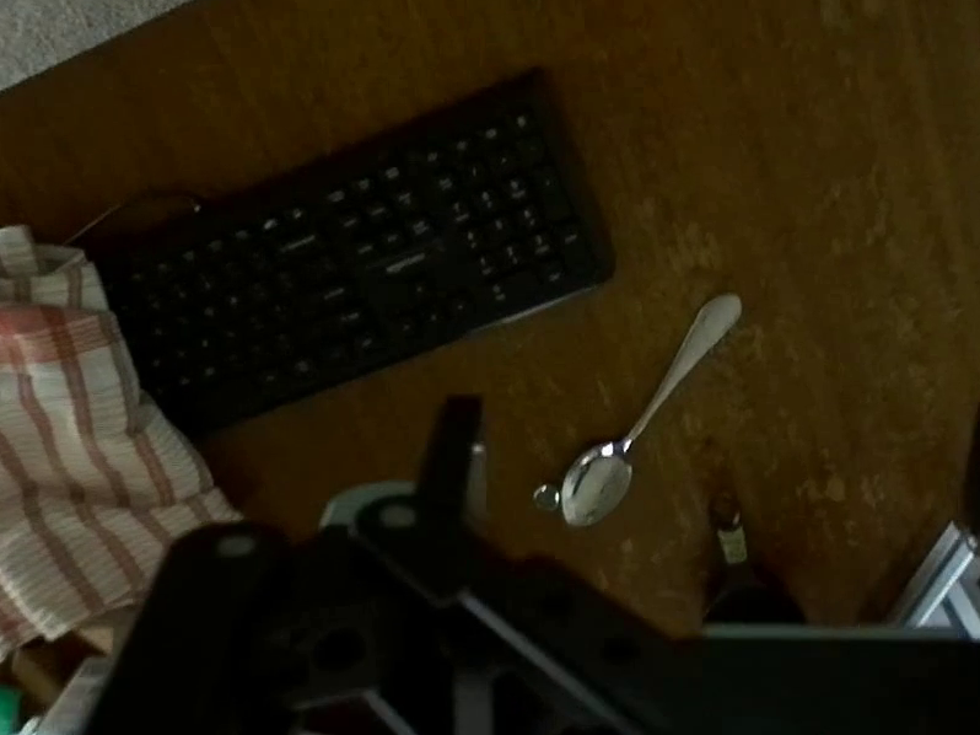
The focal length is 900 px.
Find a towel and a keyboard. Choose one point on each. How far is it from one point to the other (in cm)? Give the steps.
Towel: pixel (35, 484), depth ≈ 58.1 cm
Keyboard: pixel (427, 232), depth ≈ 55.2 cm
Offset across the image ≈ 30.2 cm
Depth offset = 58.1 - 55.2 = 2.9 cm
Distance = √(offset across the image² + depth offset²) = √(30.2² + 2.9²) = 30.3 cm
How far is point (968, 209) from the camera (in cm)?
55.9
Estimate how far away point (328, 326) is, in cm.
58.2
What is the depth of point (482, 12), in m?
0.522
